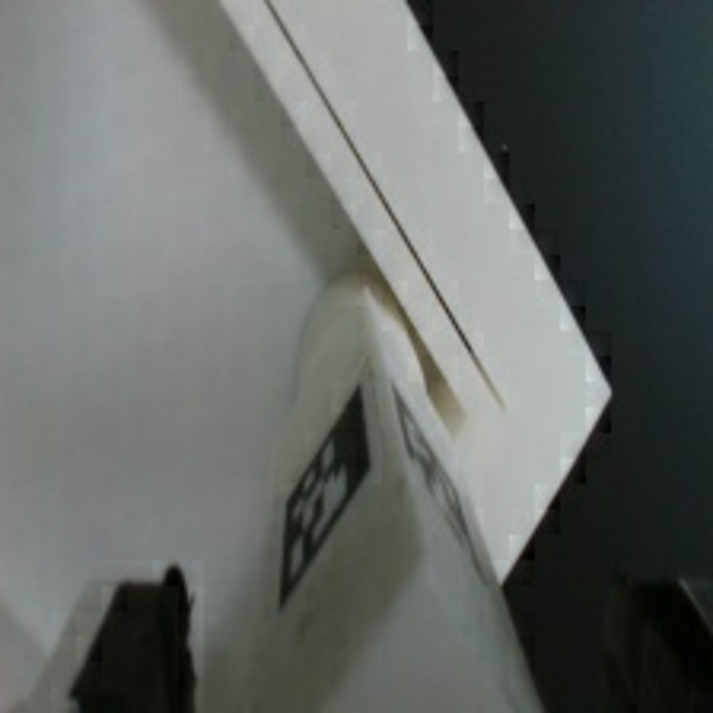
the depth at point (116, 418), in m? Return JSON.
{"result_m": 0.147}
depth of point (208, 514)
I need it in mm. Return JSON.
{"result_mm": 154}
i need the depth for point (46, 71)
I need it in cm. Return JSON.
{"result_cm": 13.0}
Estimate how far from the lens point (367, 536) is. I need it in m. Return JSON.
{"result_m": 0.069}
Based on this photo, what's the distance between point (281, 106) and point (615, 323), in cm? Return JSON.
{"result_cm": 10.9}
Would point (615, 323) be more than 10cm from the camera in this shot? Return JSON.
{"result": true}
